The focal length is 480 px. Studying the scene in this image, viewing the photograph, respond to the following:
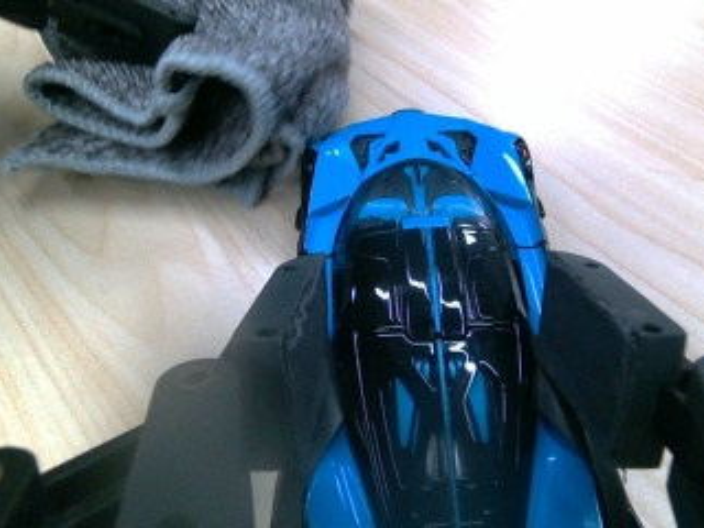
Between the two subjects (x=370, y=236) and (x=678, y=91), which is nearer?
(x=370, y=236)

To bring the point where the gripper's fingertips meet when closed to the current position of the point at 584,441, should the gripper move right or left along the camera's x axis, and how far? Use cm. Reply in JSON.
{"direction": "right", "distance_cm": 2.0}

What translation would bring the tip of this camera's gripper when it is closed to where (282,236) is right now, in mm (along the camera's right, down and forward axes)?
(-40, -15, 45)

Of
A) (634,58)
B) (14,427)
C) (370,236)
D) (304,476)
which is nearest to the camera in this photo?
(304,476)

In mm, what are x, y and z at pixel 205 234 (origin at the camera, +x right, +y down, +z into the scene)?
(-47, -10, 160)

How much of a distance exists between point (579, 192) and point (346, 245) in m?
0.094

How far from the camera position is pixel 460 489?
0.073m

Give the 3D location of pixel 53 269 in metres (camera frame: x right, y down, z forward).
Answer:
(-0.094, 0.002, 0.159)

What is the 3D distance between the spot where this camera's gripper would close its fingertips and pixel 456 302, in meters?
0.027

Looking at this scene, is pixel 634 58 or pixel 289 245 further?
pixel 634 58

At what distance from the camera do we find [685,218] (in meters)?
0.143

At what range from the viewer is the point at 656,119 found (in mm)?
167

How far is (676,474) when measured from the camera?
63 millimetres

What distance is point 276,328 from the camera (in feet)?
0.230

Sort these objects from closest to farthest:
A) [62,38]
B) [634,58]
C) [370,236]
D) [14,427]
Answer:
[370,236], [14,427], [62,38], [634,58]

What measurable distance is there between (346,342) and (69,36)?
13.9 centimetres

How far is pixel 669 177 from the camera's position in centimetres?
15.3

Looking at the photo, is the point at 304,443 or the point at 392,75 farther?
the point at 392,75

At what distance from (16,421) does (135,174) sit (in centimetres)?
7.7

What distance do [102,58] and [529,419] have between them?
16.5cm

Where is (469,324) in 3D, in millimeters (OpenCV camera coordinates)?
(21, 11, 83)

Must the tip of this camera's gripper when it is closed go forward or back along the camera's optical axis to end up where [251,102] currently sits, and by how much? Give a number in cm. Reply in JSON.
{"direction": "forward", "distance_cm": 2.2}

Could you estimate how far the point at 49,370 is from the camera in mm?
140

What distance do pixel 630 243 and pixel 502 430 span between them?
3.75 inches

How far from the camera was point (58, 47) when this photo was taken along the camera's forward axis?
0.157m

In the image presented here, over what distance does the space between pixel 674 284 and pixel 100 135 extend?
0.182 meters

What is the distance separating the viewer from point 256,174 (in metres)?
0.161
